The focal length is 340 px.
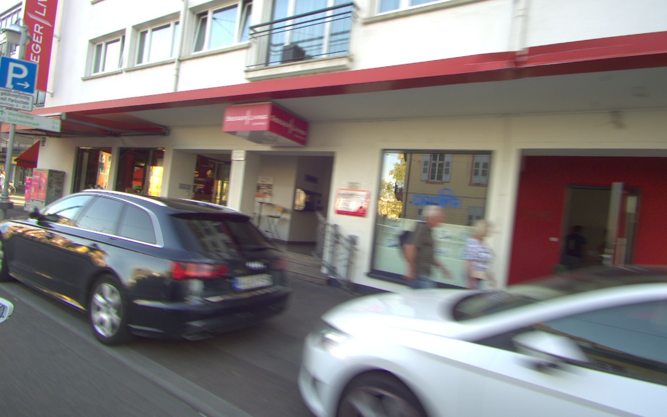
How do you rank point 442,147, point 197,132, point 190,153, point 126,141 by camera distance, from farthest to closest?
point 126,141
point 190,153
point 197,132
point 442,147

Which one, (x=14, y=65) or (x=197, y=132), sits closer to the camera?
(x=14, y=65)

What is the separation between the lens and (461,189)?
427 inches

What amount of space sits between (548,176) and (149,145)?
10760 millimetres

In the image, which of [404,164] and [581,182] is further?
[404,164]

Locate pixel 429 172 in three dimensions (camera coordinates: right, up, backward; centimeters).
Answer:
(326, 151, -1185)

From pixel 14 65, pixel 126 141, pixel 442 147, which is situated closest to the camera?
pixel 442 147

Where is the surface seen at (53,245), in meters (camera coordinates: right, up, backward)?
(-3.20, -0.31, -3.90)

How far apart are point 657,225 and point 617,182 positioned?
918 mm

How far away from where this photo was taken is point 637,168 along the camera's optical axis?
6187 mm

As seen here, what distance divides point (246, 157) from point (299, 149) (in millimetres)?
1657

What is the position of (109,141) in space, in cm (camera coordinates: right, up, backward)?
(-776, 254, -1179)

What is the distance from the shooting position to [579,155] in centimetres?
533

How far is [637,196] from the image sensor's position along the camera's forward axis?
6.15 m

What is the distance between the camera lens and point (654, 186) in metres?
6.07

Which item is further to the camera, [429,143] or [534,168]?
[534,168]

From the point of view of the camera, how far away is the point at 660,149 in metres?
4.58

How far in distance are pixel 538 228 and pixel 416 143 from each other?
3110mm

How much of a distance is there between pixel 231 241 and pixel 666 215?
7.25 metres

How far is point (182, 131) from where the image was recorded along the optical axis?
9782 mm

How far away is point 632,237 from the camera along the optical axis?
20.3 ft

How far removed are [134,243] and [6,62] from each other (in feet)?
20.5

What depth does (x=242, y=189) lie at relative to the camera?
849cm
